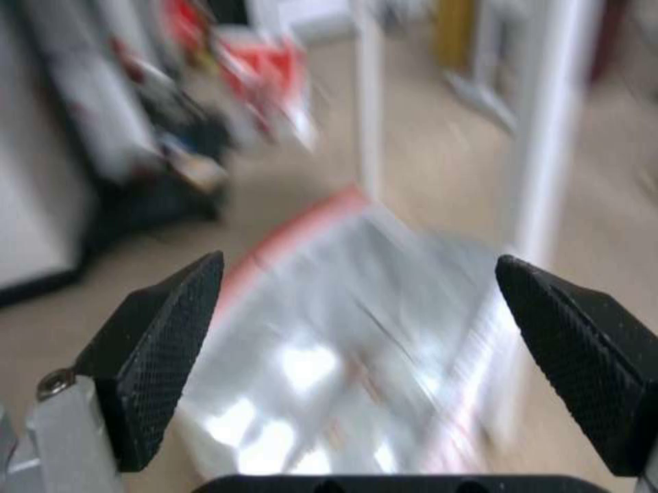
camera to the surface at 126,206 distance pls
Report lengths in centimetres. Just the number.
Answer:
99.2
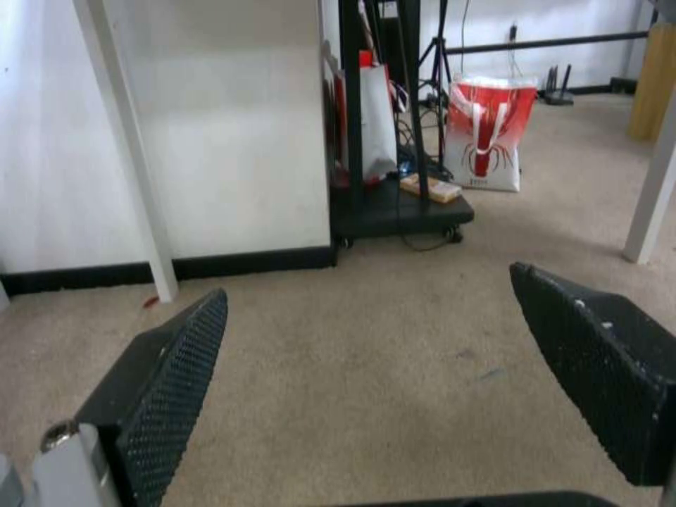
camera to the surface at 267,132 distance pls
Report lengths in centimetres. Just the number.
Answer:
80.5
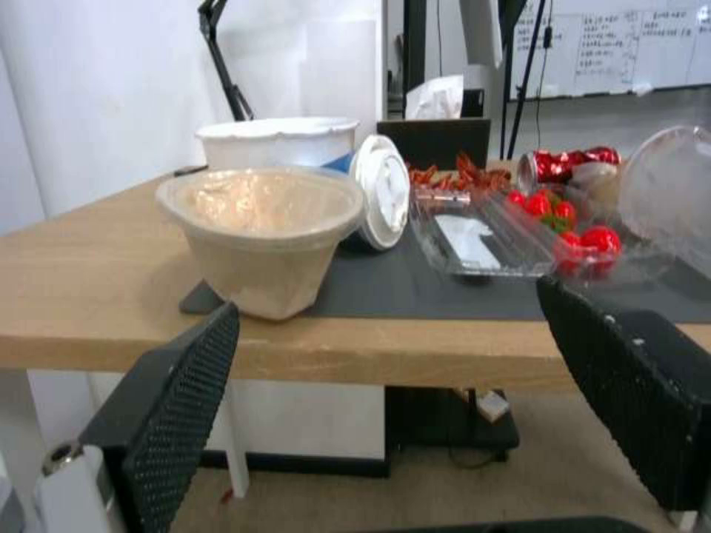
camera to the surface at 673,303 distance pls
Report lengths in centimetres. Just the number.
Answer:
26.5
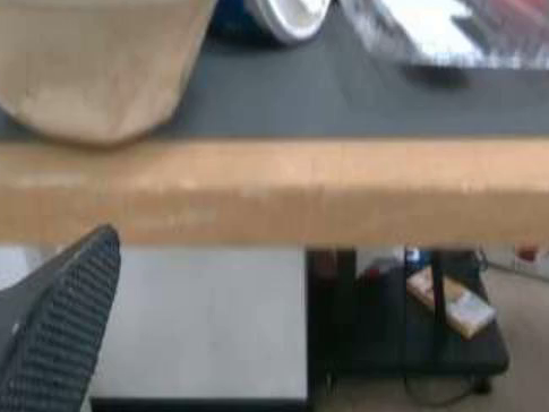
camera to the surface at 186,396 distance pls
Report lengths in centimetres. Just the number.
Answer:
109.3
